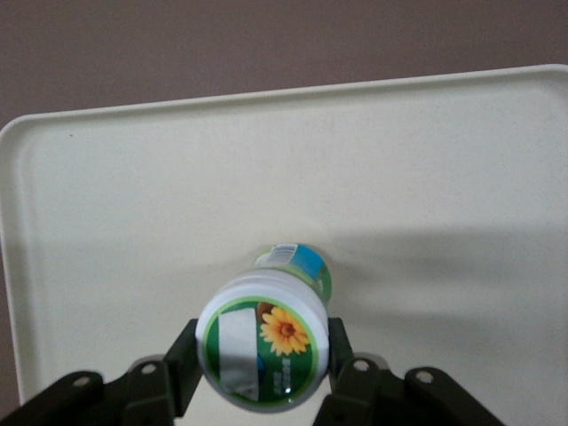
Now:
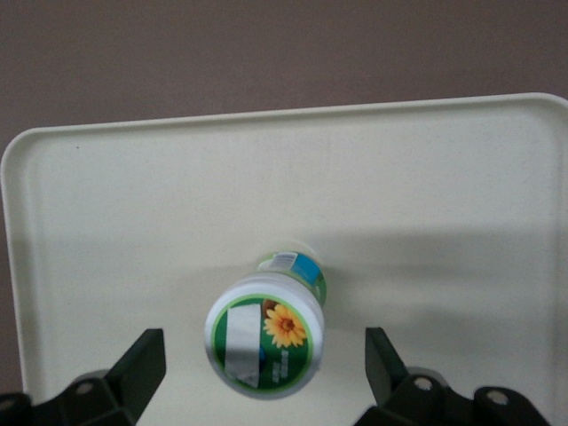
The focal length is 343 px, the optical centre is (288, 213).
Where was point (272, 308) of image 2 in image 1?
[269, 312]
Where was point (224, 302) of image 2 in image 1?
[215, 306]
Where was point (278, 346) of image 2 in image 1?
[277, 354]
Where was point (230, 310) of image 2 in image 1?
[221, 316]
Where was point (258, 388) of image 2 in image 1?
[259, 401]
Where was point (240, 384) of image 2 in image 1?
[239, 398]
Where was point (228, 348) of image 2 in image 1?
[222, 357]
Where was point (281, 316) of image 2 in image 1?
[279, 320]
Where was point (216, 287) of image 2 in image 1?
[211, 290]
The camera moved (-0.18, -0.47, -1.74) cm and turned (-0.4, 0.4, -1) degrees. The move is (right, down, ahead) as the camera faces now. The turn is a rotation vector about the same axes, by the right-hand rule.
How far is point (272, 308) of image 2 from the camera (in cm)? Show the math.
Match in image 1: (269, 312)
Lens distortion: small
With the camera's turn undone = (269, 312) rotated by (0.4, -0.4, 1) degrees = (265, 309)
Shift in x = 265 − 272 = -7 px, too small to triangulate
Depth by eye ≈ 15.5 cm
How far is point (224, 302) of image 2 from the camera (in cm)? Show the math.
Match in image 1: (215, 306)
Lens distortion: small
With the camera's turn undone = (215, 306) rotated by (0.4, -0.4, 1) degrees = (211, 302)
Shift in x = 211 − 224 = -13 px
Pixels from centre = 211 − 288 = -77 px
Depth = (focal length × move right − pixels from centre × move ahead) ÷ shift = (343 × (-0.18) − (-77) × (-1.74)) ÷ (-13) = (-61.74 − 133.98) ÷ (-13) = -195.72 ÷ (-13) = 15.1 cm
